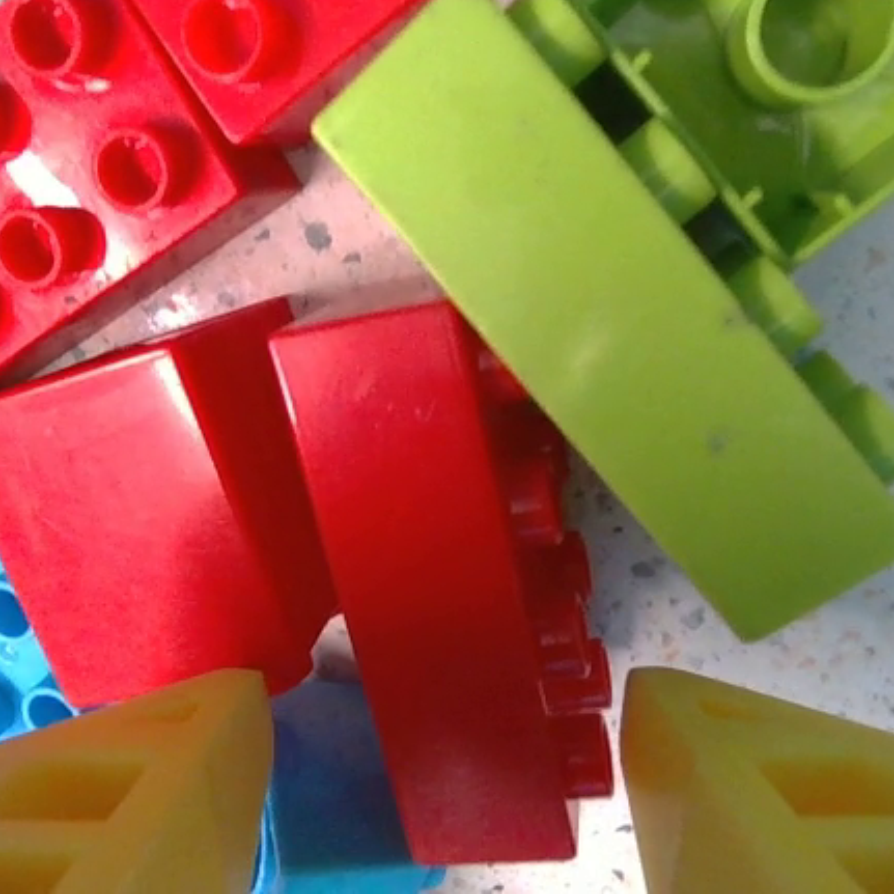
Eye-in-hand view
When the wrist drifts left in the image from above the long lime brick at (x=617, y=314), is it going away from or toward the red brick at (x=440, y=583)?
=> toward
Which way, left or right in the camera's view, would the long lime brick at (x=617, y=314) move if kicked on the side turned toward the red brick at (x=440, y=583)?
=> right
